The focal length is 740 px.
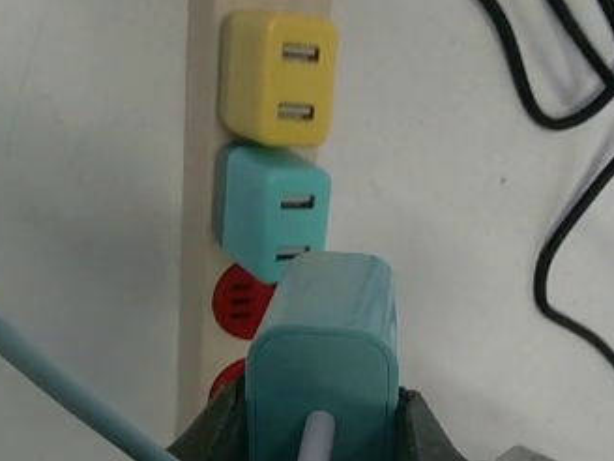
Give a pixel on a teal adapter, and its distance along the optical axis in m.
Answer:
(274, 210), 0.250 m

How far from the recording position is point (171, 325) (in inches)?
12.78

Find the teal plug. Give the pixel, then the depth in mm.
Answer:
[328, 377], 133 mm

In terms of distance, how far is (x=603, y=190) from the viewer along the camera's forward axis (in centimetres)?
41.6

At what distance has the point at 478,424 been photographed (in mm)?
425

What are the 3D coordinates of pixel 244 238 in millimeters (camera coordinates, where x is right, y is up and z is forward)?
(-22, -3, 265)

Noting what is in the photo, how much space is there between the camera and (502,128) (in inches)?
14.66

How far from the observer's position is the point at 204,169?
288 mm

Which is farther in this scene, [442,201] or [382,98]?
[442,201]

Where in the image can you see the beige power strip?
(204,143)

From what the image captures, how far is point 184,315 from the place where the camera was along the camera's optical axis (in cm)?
32.0

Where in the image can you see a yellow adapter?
(279, 75)

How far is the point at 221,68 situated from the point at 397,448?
0.186 metres

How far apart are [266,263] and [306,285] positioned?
0.107 meters

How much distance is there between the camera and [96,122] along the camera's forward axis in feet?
0.952

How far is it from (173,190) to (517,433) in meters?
0.270

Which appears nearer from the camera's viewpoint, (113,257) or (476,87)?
(113,257)

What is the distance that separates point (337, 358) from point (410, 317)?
25.4 centimetres

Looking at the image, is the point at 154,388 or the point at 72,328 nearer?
the point at 72,328

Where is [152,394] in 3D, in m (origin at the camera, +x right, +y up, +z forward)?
(-0.069, -0.074, 0.330)

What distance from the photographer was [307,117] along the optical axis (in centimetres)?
25.4
